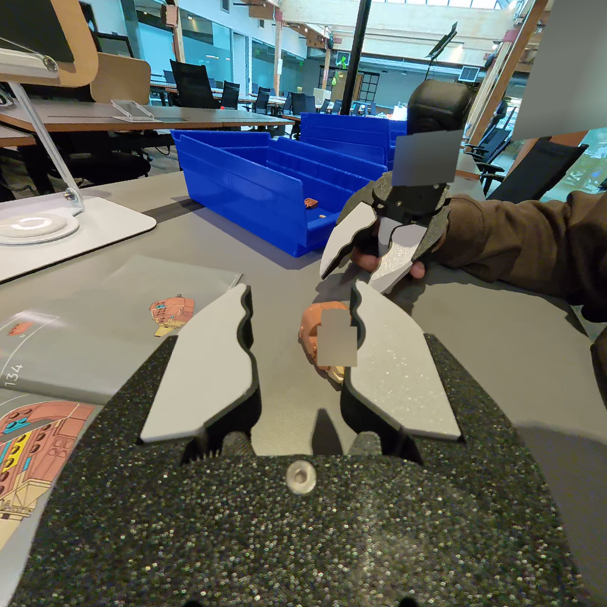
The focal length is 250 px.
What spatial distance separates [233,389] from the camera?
7.2 cm

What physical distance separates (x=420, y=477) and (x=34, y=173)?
2163 millimetres

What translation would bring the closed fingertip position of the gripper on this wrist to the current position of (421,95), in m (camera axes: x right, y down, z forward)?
(0.090, -0.148, 0.049)

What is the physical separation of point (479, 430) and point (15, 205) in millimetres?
553

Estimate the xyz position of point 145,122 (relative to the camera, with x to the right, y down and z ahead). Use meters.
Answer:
(-0.905, -1.038, 1.463)

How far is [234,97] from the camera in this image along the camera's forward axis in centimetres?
442.1

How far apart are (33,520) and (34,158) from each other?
1.996 meters

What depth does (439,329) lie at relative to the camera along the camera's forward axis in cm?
27.3

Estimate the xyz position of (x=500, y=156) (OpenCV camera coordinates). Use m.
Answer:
(3.119, -2.324, 4.030)

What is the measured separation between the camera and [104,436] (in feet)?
0.199

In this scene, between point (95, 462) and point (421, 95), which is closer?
point (95, 462)

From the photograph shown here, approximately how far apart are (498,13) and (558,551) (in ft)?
25.113

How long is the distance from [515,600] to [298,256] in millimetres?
333

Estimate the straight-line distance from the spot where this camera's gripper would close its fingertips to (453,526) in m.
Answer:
0.115

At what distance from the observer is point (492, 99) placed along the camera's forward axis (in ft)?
13.455

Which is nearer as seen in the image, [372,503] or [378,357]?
[372,503]

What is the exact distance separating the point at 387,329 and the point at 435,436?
3.9 centimetres

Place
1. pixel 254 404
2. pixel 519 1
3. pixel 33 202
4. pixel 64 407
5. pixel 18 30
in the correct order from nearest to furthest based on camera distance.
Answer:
pixel 254 404, pixel 64 407, pixel 18 30, pixel 33 202, pixel 519 1

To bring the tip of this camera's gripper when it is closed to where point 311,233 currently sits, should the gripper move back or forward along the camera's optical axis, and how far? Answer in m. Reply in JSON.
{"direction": "forward", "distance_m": 0.170}

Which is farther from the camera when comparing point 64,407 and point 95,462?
point 64,407

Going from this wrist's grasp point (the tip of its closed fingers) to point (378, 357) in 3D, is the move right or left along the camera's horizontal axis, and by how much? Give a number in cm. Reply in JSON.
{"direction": "right", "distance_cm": 2.5}

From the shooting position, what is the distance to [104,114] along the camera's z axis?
149.2 cm

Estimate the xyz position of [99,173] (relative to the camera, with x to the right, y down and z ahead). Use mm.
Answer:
(-1342, -857, 1677)

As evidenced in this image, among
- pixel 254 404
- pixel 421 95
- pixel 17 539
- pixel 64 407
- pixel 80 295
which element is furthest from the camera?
pixel 80 295

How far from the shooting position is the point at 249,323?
10.6 cm

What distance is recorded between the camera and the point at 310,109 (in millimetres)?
4761

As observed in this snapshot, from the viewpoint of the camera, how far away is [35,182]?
1.449 meters
